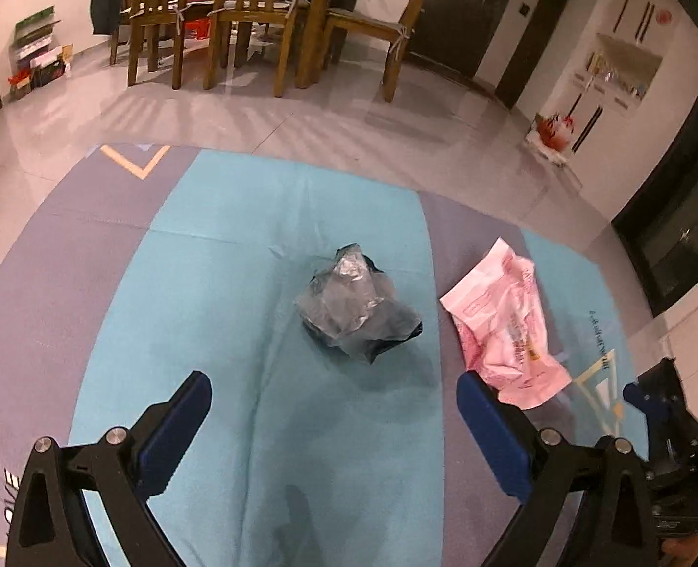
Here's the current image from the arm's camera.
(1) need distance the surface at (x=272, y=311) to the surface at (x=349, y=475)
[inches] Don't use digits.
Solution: five inches
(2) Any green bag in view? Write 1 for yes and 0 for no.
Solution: 0
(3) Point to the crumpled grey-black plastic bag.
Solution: (x=357, y=310)
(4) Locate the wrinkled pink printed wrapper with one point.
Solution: (x=509, y=325)
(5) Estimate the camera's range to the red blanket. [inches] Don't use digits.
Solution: not visible
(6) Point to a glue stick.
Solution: glue stick not found
